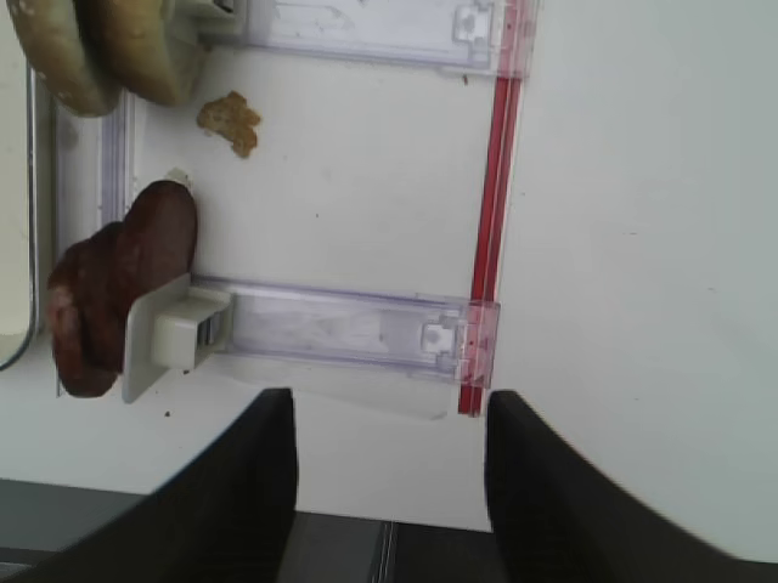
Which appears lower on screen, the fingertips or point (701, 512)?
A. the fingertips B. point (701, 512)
B. point (701, 512)
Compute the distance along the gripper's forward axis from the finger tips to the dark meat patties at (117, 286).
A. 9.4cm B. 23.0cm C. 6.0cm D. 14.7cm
A. 9.4cm
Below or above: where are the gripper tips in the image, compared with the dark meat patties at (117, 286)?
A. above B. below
B. below
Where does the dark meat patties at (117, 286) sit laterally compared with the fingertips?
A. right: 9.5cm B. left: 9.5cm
B. left: 9.5cm
